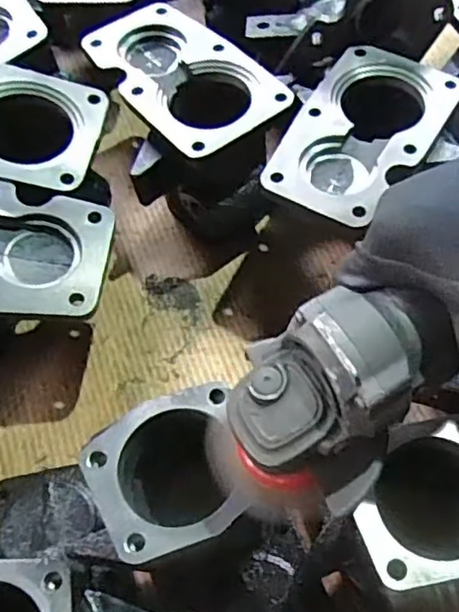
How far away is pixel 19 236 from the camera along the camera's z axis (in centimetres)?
48.1

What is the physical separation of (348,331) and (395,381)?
0.102ft

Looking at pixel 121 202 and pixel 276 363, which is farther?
pixel 121 202

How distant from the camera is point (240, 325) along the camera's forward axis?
55.4cm

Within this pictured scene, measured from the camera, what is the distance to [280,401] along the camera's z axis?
0.288 meters

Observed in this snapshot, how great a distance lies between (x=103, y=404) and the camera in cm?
52.2

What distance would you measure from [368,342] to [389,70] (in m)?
0.346

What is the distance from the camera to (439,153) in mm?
497

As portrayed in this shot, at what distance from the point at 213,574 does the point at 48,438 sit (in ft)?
0.596

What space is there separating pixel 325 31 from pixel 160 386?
0.346m

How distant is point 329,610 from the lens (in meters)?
0.418

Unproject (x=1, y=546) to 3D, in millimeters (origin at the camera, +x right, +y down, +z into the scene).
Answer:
(-163, 175, 447)

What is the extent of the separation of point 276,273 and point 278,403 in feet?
0.990

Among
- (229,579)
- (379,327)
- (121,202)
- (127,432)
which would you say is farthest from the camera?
(121,202)

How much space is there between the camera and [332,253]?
572 millimetres

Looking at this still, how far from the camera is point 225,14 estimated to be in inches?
26.44

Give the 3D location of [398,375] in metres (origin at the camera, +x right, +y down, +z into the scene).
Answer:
(0.076, 0.031, 0.263)

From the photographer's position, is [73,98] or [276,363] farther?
[73,98]

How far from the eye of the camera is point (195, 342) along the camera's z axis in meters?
0.547

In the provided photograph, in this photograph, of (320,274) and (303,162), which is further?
(320,274)

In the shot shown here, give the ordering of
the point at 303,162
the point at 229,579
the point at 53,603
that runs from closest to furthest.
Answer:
the point at 53,603 → the point at 229,579 → the point at 303,162

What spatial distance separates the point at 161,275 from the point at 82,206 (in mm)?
123

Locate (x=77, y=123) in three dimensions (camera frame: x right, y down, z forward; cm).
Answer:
(-12.2, -14.8, 52.6)
